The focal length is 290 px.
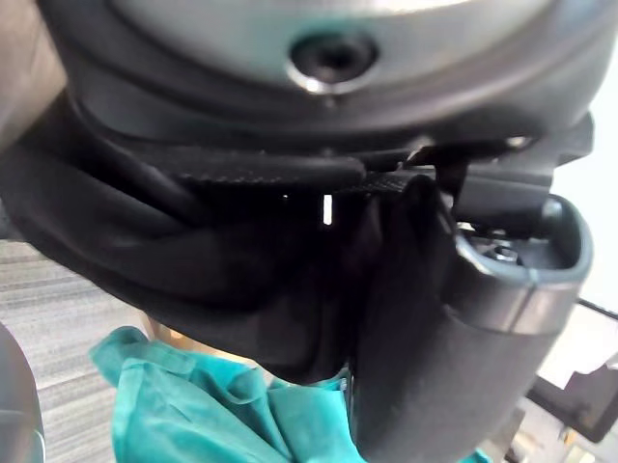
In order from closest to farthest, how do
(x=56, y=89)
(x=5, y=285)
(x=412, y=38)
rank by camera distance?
(x=412, y=38)
(x=56, y=89)
(x=5, y=285)

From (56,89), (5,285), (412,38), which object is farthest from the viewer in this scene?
(5,285)

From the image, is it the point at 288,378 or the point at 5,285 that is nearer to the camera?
the point at 288,378

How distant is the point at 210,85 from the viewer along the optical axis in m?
0.042

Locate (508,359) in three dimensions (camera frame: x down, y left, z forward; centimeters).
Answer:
(1.9, -3.1, 4.8)

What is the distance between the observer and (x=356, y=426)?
83 mm

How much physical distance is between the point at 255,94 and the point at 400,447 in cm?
7.9

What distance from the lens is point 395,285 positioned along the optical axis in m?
0.060

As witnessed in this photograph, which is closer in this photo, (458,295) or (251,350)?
(458,295)

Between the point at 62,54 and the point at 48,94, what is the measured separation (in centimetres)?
3.6

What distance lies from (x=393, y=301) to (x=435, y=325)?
0.49 inches

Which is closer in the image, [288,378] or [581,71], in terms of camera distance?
[581,71]

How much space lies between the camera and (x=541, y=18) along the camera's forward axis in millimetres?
35

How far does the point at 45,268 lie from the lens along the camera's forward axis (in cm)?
56.2

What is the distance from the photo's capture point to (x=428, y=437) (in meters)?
0.063

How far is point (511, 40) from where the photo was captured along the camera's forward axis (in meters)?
0.036

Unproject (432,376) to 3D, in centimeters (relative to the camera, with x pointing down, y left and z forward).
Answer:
(2.4, -2.0, 5.3)

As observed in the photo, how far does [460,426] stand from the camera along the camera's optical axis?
0.060 m

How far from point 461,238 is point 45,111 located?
99mm

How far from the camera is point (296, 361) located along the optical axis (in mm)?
86

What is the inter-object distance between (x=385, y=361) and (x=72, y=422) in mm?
964

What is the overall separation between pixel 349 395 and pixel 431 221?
0.229ft

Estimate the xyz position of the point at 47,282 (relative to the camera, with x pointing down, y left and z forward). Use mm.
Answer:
(70, 549, 572)
